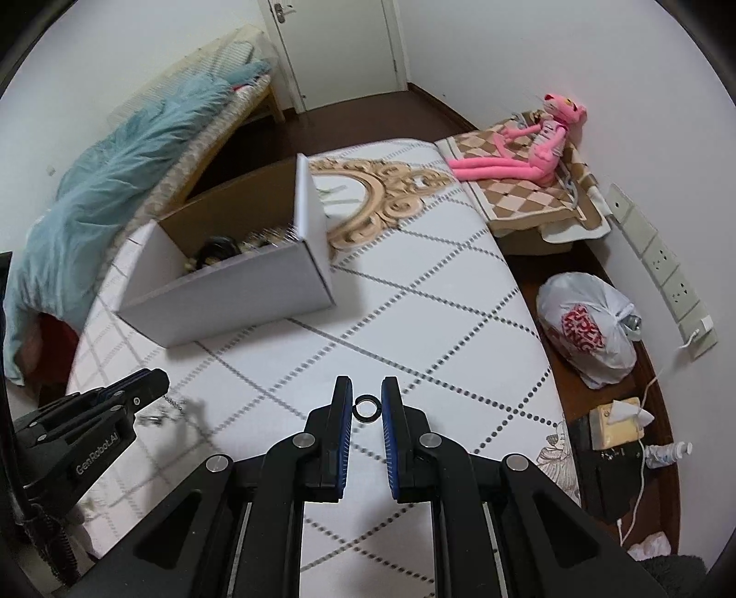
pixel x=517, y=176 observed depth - 595 millimetres
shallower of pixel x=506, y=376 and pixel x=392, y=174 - pixel x=506, y=376
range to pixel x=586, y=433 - 433 millimetres
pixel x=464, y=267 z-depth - 209 millimetres
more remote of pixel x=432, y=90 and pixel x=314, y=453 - pixel x=432, y=90
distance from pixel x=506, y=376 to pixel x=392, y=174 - 245 millimetres
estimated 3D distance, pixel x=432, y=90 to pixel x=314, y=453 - 2066 millimetres
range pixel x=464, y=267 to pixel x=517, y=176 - 588 millimetres
